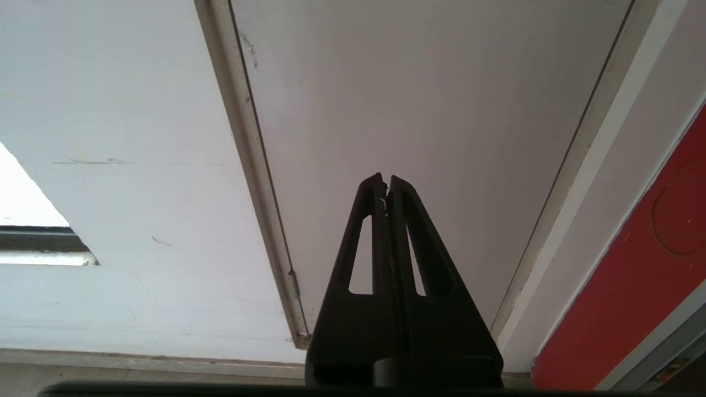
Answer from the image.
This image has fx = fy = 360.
If you measured from the camera, would the spot at [257, 159] or the spot at [614, 31] be closer?
Pretty sure it's the spot at [614, 31].
i need the depth for the spot at [59, 362]
Close to 1196mm.
Work out how far the spot at [498, 110] is from the spot at [59, 362].
Roughly 1527mm.
In this picture, how far from the camera is the spot at [547, 316]?
It's 841mm away.
depth from camera for the spot at [443, 60]
497mm.
